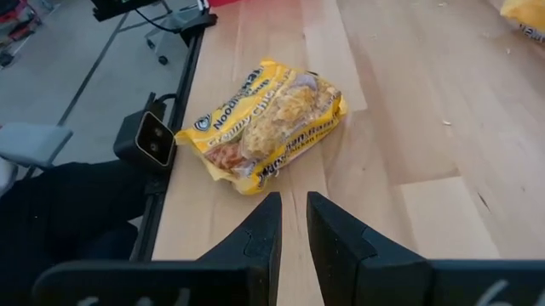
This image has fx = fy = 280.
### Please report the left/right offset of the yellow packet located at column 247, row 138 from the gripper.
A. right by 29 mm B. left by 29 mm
B

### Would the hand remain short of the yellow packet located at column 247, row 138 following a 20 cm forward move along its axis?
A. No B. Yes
A

